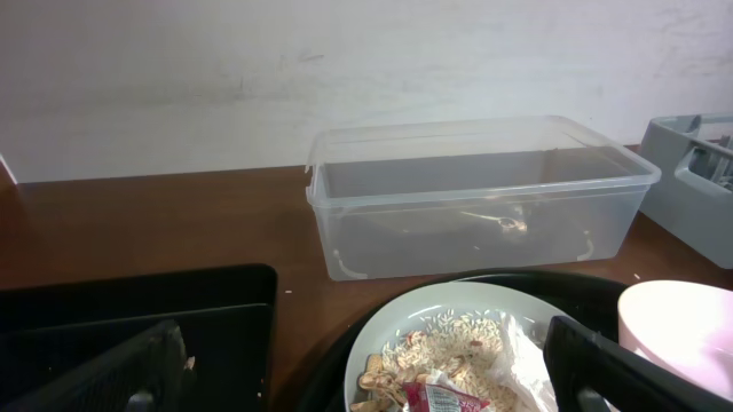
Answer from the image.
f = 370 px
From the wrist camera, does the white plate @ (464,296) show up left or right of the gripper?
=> right
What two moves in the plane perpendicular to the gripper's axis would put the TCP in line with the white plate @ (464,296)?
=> 8.1 centimetres right and 13.3 centimetres down
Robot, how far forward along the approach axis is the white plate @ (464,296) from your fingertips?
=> approximately 17.7 centimetres
